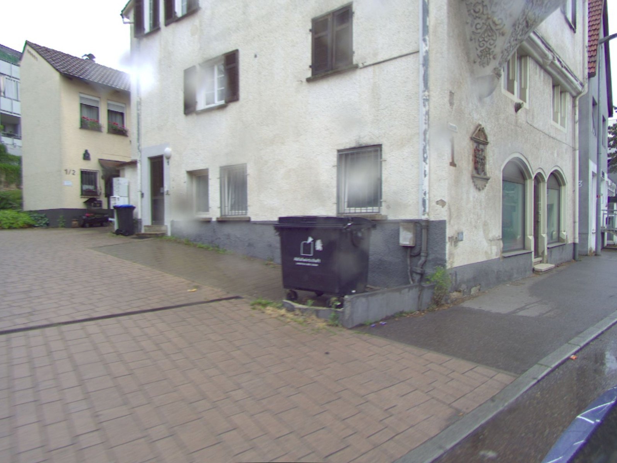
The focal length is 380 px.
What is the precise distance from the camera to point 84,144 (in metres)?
15.9

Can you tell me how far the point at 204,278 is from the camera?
692 cm

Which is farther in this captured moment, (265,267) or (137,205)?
(137,205)

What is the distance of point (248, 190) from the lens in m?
9.13

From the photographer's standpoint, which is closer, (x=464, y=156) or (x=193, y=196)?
(x=464, y=156)

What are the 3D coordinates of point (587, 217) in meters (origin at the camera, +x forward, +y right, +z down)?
(15.43, 10.62, -0.52)

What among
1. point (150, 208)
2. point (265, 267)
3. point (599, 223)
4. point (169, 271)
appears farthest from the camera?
point (599, 223)

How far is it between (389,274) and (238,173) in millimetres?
4533

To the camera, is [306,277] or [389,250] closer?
[306,277]

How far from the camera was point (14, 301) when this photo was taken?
5.10m

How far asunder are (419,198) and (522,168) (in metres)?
4.68

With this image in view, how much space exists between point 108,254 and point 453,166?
7.42m

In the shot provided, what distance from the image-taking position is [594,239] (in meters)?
15.6

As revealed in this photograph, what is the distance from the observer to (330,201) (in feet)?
25.8

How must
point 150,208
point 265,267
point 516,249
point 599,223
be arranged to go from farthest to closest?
point 599,223 > point 150,208 > point 516,249 > point 265,267

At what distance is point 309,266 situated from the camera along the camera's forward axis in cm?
545

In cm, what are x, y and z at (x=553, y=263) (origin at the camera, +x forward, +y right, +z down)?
(1087, 662, 83)

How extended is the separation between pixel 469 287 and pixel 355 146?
3.31m

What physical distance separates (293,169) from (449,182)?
3266 mm

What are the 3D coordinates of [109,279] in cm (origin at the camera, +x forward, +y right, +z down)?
(646, -348, 81)

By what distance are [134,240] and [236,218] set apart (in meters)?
3.10

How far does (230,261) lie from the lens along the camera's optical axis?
27.9 feet

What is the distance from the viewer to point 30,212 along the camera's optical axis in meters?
17.2
